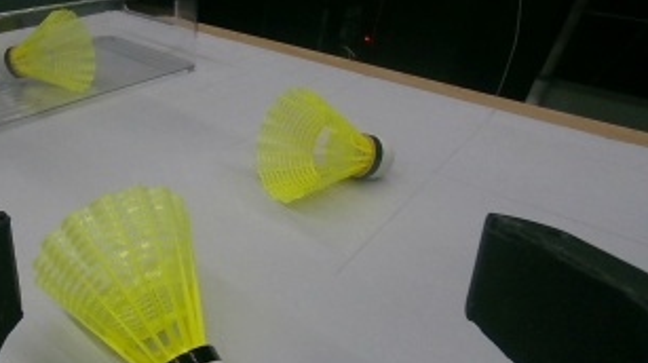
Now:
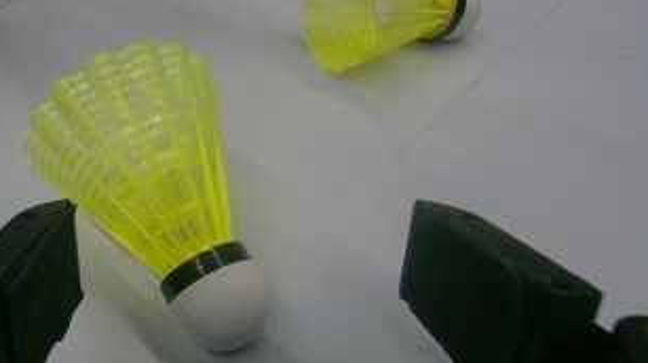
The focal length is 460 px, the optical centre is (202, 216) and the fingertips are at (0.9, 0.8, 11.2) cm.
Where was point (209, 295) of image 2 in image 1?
out of view
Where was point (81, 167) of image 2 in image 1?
[83, 282]
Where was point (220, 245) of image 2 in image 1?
[196, 348]
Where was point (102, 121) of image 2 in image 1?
[103, 246]
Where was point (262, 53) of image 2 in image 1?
[224, 185]
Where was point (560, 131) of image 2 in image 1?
[461, 255]
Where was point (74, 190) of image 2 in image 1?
[74, 301]
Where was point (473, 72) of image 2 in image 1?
[393, 205]
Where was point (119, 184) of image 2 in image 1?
[114, 297]
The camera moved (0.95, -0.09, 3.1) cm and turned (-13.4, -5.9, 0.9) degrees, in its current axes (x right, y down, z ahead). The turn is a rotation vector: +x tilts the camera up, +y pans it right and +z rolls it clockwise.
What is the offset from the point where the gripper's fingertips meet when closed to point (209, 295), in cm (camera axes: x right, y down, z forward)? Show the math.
In image 1: out of view, so can't triangulate
Depth: about 11.5 cm
Right of the camera = (x - centre x) * depth / focal length = (209 - 202) * 11.5 / 460 = 0.2 cm
Down from the camera = (y - centre y) * depth / focal length = (295 - 216) * 11.5 / 460 = 2.0 cm
From the fingertips = (right, down, depth) - fingertips = (0.2, 2.0, 11.5) - (0.9, 0.8, 11.2) = (-0.7, 1.2, 0.3) cm
Is that point where the fingertips would close? maybe
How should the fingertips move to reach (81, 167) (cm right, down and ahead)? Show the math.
In image 1: (83, 282)
Lens distortion: small
Corrected for the turn = (83, 282) rotated by (13.4, 5.9, -0.9) degrees = (133, 175)
Disparity in x = 133 - 81 = 52 px
Pixels from centre = 133 - 202 = -69 px
Depth = (focal length * move right - pixels from centre * move ahead) / disparity = (460 * 0.95 - (-69) * 3.1) / 52 = (437 - (-213.9)) / 52 = 650.9 / 52 = 12.5 cm
Right of the camera = (x - centre x) * depth / focal length = (81 - 202) * 12.5 / 460 = -3.3 cm
Down from the camera = (y - centre y) * depth / focal length = (167 - 216) * 12.5 / 460 = -1.3 cm
From the fingertips = (right, down, depth) - fingertips = (-3.3, -1.3, 12.5) - (0.9, 0.8, 11.2) = (-4.2, -2.1, 1.3) cm
Is that point where the fingertips would close? no
